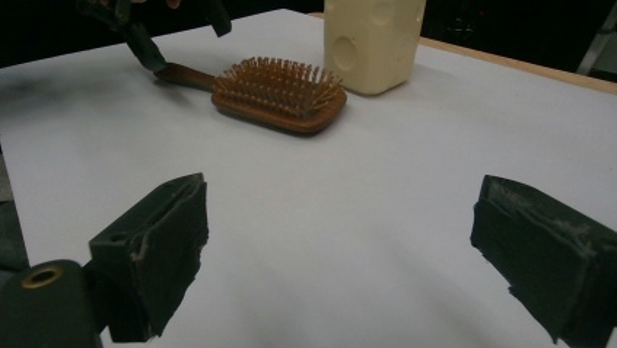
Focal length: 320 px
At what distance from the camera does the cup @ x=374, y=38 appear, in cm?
29.4
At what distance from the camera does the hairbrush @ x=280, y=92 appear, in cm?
28.4
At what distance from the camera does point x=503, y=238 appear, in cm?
8.1
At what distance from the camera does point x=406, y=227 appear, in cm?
20.1
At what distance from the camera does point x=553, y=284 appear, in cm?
6.7
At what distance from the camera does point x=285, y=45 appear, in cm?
46.9
